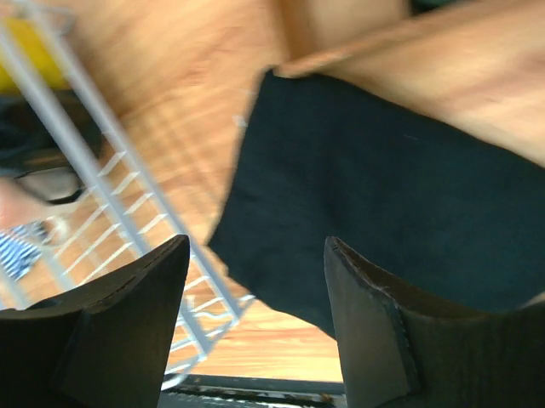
Camera-to-point (385, 320) range? Use metres.
0.072 m.
What's the depth to point (308, 305)? Use metres.
0.324 m.
What's the depth of point (266, 141) in this frame? Use metres.
0.284 m.
Can you tell how far point (65, 385) is from the camera? Use metres.
0.064 m.
how far between point (66, 234) and point (266, 141)
Use metres.
0.409 m.
Depth reading at point (163, 337)? Use metres.
0.115 m.
